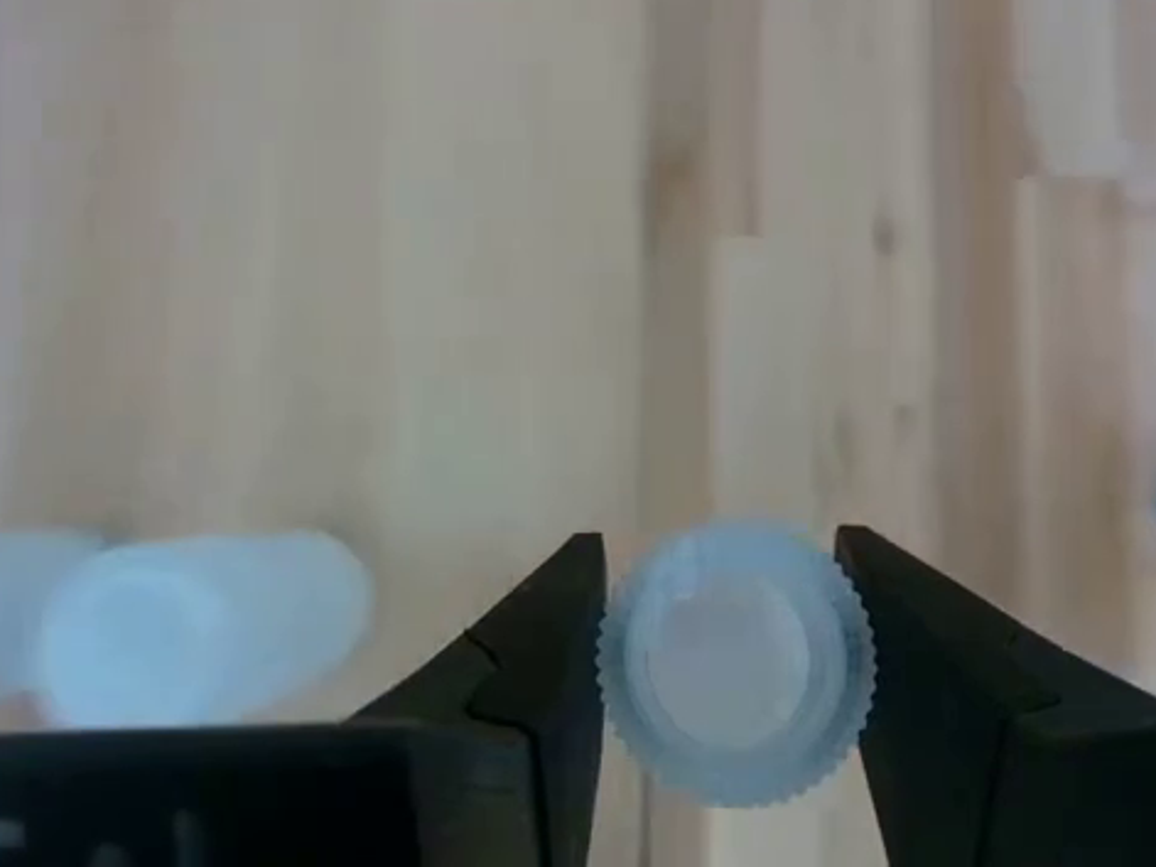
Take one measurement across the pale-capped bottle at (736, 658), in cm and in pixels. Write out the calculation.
Real size ~ 3.0 cm
Edges: (736, 524), (736, 806)
Size in the image = 806 - 524 = 282 px
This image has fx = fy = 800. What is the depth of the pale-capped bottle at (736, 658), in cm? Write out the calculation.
Depth = focal length * real size / size in the image = 800 * 3.0 / 282 = 8.5 cm
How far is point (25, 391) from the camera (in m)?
0.32
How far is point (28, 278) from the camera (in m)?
0.33
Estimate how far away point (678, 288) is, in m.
0.33
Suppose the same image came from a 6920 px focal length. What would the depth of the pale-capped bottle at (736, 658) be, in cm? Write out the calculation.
Depth = focal length * real size / size in the image = 6920 * 3.0 / 282 = 73.6 cm
